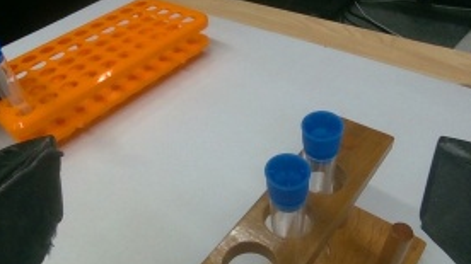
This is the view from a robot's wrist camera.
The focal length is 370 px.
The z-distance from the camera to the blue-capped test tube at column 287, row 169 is fourteen centimetres.
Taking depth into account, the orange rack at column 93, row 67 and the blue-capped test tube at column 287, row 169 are twenty-eight centimetres apart.
